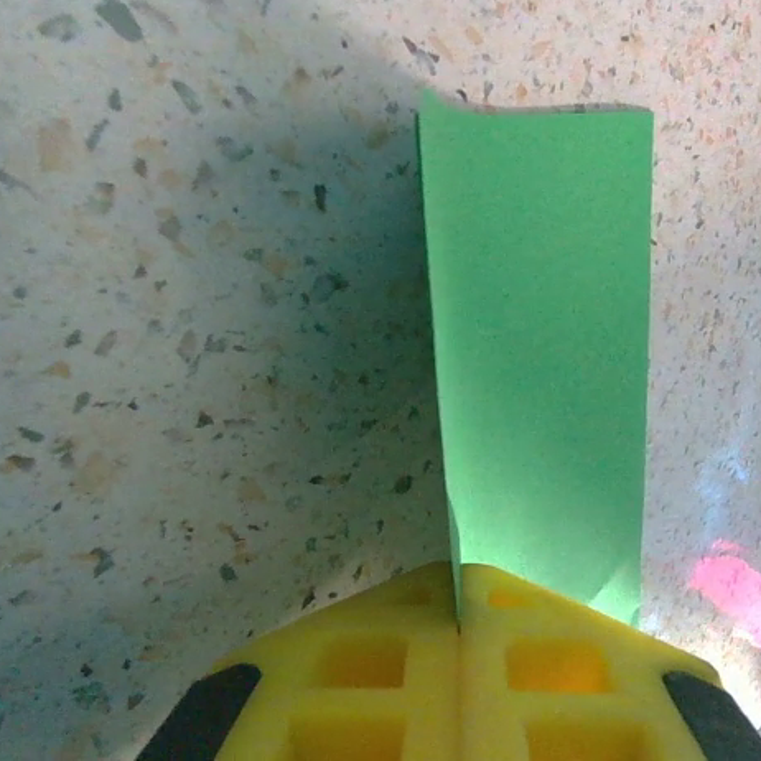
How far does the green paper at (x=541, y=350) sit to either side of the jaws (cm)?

right by 1.5 cm

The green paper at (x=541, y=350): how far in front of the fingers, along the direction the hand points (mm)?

41 mm

